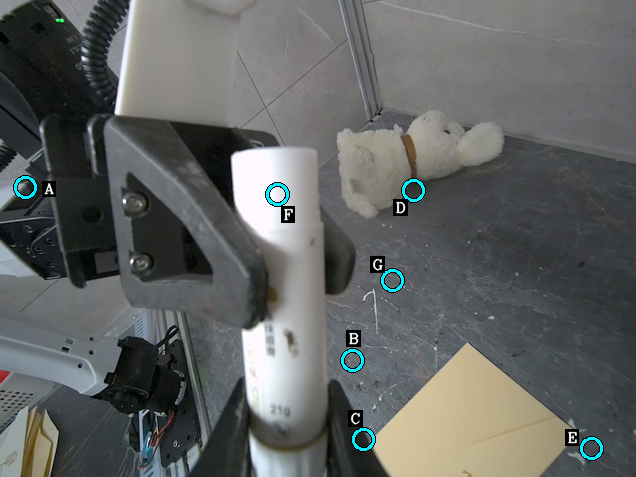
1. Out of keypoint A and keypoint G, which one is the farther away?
Keypoint G.
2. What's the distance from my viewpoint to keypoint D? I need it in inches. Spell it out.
Twenty-one inches.
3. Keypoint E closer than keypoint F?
No.
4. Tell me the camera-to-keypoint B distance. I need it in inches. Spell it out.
Fifteen inches.
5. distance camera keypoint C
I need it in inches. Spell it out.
Three inches.
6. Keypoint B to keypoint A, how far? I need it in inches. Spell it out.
Fifteen inches.
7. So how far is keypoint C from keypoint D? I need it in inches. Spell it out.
Twenty inches.
